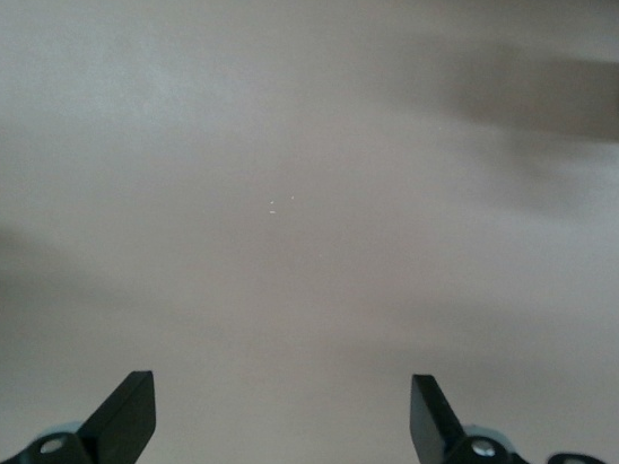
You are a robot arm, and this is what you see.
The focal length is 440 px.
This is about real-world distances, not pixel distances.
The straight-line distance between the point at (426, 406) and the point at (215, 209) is 0.47 m.
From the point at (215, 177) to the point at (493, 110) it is 0.36 m.
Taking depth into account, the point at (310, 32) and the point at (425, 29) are 0.14 m apart.
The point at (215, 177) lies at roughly 0.56 m from the camera.
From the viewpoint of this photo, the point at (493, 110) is 0.54 m away.
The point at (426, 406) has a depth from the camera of 0.13 m.
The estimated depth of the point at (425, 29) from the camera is 0.53 m.
